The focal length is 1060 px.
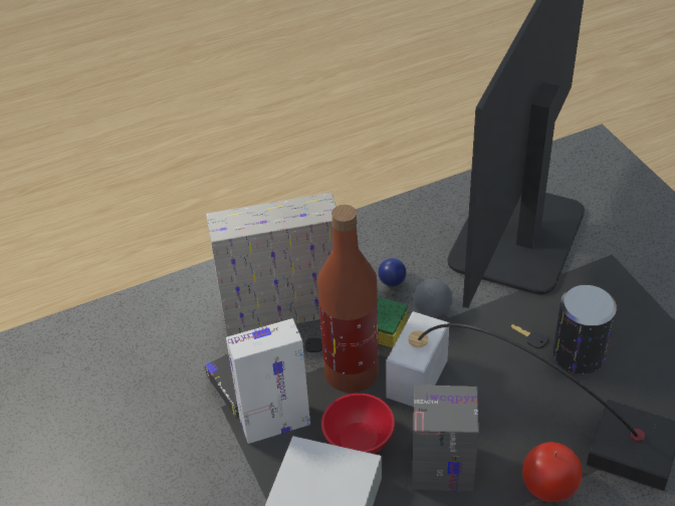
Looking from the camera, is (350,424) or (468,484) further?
(350,424)

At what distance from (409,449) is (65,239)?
1.447 metres

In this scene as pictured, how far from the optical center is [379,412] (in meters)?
1.404

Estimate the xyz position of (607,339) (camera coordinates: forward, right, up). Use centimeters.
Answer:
(142.2, 36.5, -11.8)

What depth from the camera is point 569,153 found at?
1.803 meters

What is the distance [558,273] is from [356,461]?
0.472m

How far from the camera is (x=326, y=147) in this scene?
2.801m

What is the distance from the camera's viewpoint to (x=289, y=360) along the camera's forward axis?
1.316 meters

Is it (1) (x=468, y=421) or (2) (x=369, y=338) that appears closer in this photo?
(1) (x=468, y=421)

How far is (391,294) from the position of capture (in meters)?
1.584

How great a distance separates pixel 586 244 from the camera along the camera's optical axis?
1.644 m

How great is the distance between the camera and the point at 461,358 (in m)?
1.490

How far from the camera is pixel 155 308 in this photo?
1.583 metres

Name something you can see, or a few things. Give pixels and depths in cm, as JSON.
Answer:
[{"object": "box", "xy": [444, 438], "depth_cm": 125.8}, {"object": "monitor", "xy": [521, 161], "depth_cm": 149.8}, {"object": "ball", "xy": [392, 272], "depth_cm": 156.6}, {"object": "key", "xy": [532, 337], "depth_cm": 150.8}]

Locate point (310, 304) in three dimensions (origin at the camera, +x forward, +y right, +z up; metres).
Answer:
(1.528, -0.038, -0.075)

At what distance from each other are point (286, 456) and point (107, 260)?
1.315 metres

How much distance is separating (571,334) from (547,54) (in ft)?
1.287

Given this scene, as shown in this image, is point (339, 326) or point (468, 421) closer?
point (468, 421)
